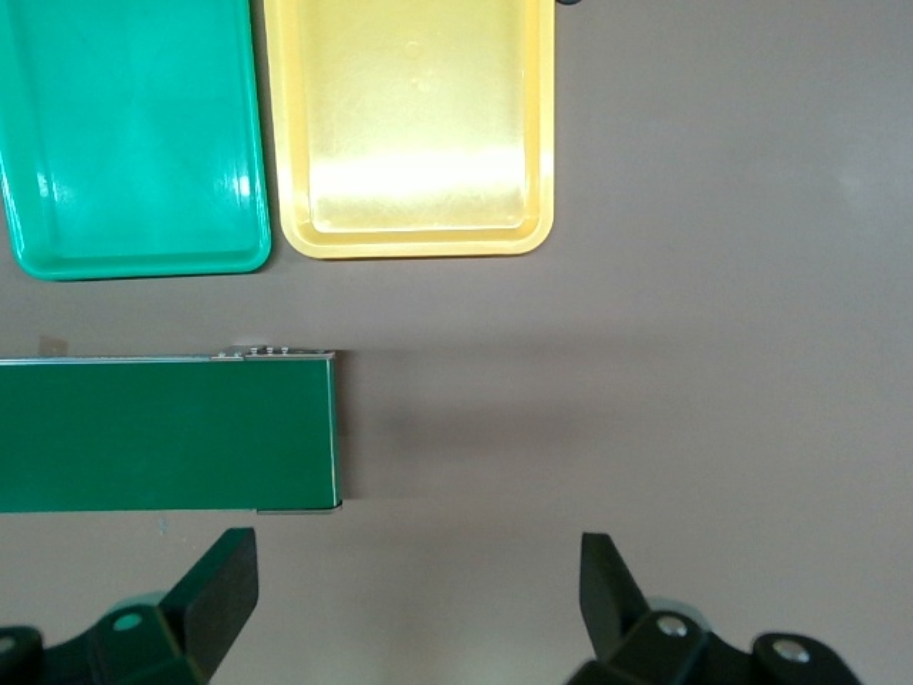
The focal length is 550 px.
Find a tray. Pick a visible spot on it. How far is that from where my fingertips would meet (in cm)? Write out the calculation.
Where the fingertips would meet: pixel (423, 545), depth ≈ 16.4 cm
Tray: pixel (414, 107), depth ≈ 54.1 cm
Ahead = object depth - fingertip depth = 54.1 - 16.4 = 37.7 cm
Right of the fingertips ≈ -3.4 cm
Down from the fingertips ≈ -29.3 cm
Total distance = √(ahead² + right² + down²) = √(37.7² + (-3.4)² + (-29.3)²) = 47.9 cm
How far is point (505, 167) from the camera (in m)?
0.552
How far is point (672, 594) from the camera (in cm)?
63.6
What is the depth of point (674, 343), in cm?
58.5
